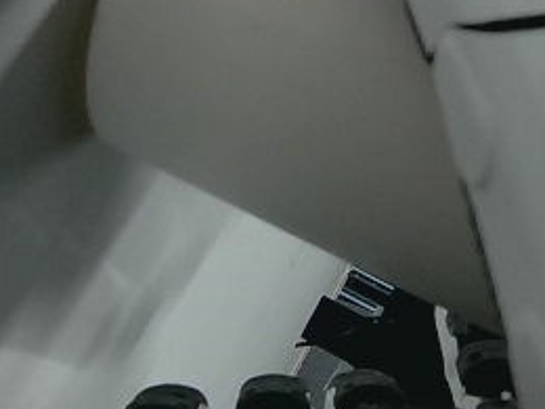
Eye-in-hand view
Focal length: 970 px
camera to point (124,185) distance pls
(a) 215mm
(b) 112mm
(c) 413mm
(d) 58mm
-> a
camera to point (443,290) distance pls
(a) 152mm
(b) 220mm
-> a
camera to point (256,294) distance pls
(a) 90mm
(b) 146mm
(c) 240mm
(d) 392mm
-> d
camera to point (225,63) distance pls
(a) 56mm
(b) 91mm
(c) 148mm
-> c
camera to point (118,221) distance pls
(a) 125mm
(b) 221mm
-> b
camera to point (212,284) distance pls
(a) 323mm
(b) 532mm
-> a
